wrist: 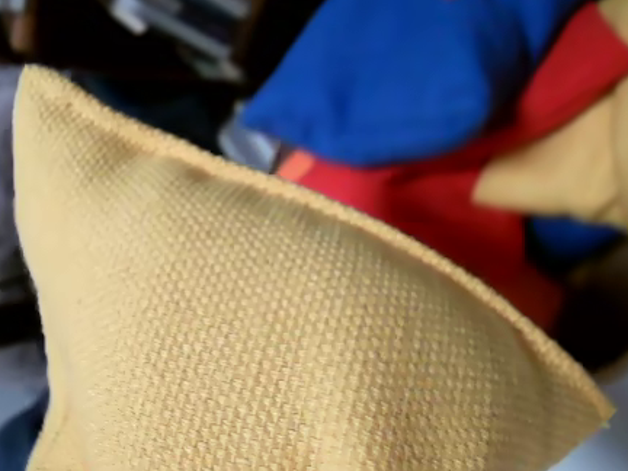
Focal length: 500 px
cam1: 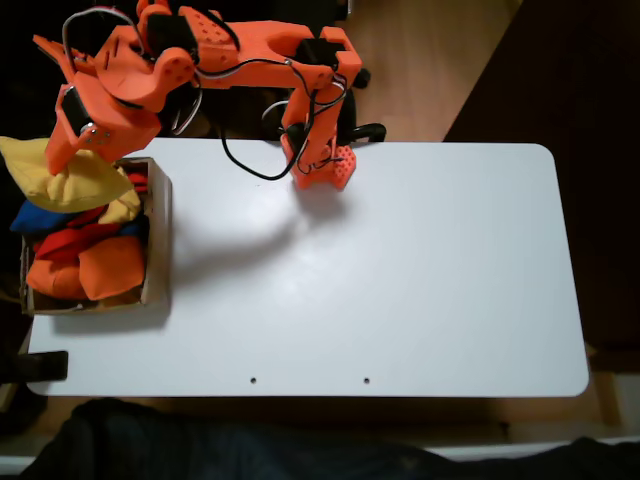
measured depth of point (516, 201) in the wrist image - 16.3 centimeters.
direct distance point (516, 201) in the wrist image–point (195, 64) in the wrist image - 59.3 centimeters.
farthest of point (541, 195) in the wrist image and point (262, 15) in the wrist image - Point (262, 15) in the wrist image.
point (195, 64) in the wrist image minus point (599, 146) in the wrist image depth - 51.8 centimeters.
